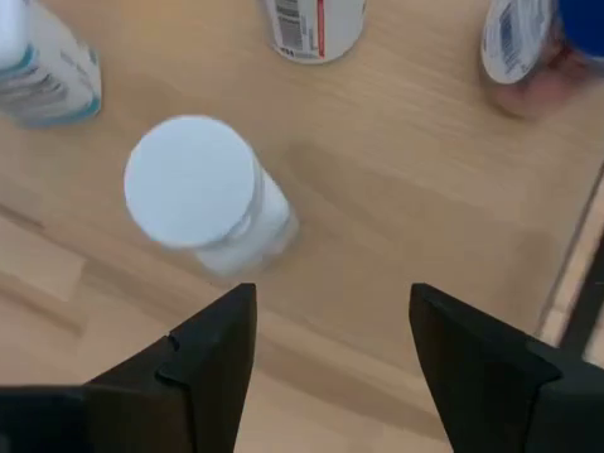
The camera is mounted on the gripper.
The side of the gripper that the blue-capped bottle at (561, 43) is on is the right.
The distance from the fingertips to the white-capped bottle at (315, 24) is 11.9 cm.
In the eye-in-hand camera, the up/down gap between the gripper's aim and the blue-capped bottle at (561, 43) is 6.6 cm up.
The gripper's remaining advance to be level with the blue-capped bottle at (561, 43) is 5.3 cm.
